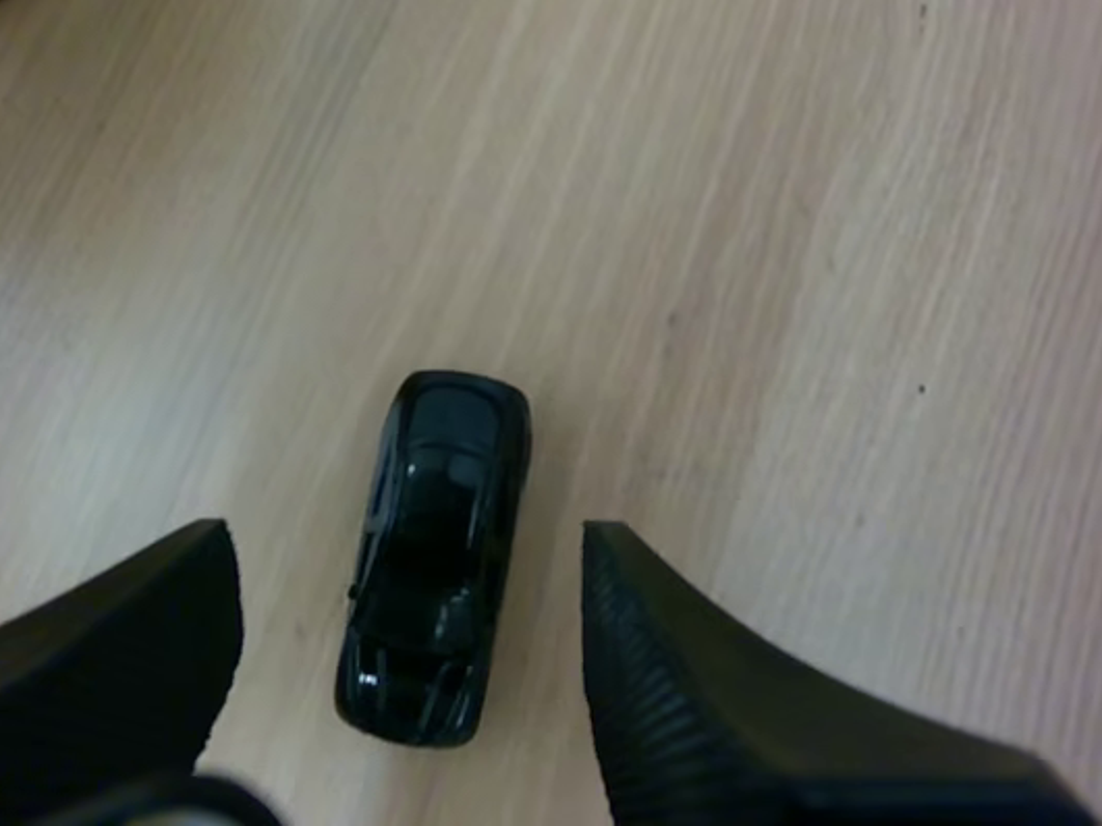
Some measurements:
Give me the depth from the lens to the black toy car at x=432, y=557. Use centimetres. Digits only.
14.1
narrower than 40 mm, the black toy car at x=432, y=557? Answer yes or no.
Yes
